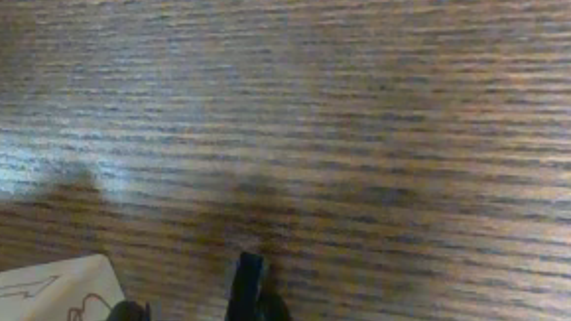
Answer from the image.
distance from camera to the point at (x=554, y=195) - 8 centimetres
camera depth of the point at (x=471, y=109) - 8 centimetres
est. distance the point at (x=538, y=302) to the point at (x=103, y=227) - 7 centimetres
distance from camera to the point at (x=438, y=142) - 9 centimetres
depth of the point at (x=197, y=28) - 9 centimetres
